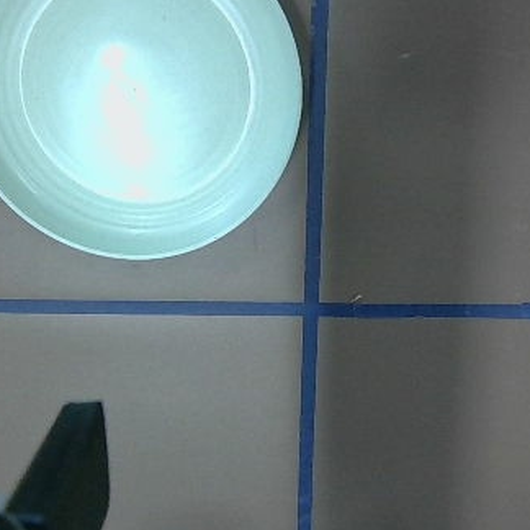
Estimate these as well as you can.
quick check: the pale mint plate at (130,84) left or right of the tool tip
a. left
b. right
a
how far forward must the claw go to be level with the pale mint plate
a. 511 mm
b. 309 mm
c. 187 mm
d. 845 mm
b
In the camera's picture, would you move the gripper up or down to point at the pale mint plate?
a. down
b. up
b
